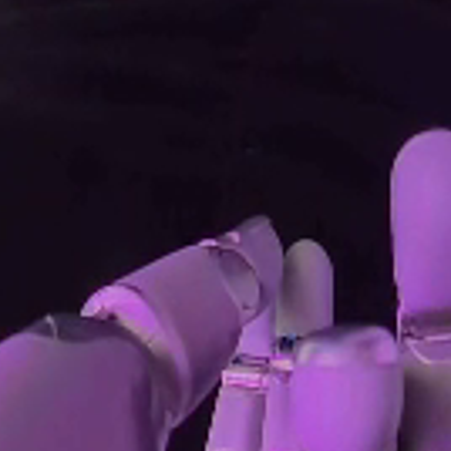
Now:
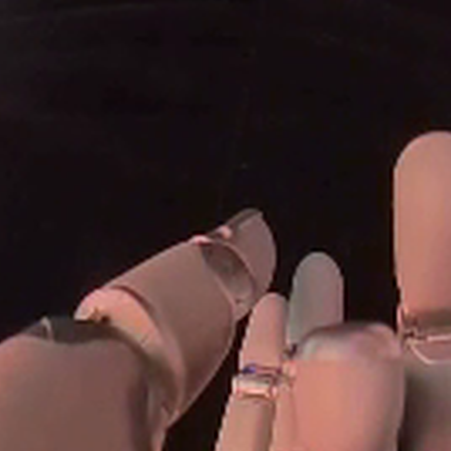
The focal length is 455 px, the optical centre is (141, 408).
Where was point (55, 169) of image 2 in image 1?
[60, 155]
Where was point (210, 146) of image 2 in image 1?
[215, 128]
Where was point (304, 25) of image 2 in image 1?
[306, 8]
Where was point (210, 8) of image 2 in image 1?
out of view
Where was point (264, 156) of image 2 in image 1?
[269, 137]
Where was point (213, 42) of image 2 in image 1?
[216, 26]
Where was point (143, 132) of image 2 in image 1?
[147, 116]
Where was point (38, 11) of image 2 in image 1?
[40, 1]
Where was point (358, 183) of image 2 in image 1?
[363, 162]
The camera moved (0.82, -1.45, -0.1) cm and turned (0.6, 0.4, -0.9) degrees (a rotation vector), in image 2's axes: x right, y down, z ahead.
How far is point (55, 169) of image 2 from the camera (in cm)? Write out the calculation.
Same point in image 1: (60, 155)
Lens distortion: too large to triangulate
Estimated depth ≈ 72.9 cm
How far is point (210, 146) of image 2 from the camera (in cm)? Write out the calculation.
Same point in image 1: (215, 128)
Lens distortion: too large to triangulate
Estimated depth ≈ 63.8 cm
